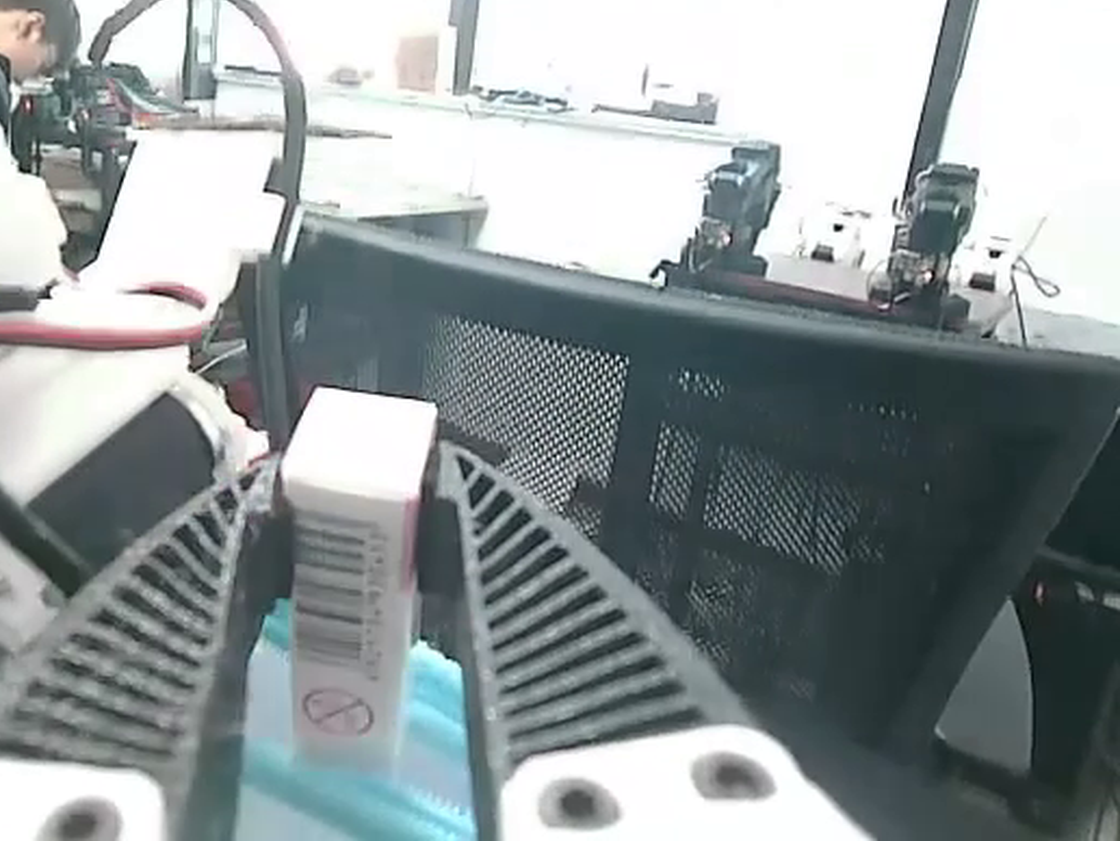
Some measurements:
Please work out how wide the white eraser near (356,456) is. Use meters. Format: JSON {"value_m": 0.016}
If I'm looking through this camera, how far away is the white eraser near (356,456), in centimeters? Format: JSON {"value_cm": 12.2}
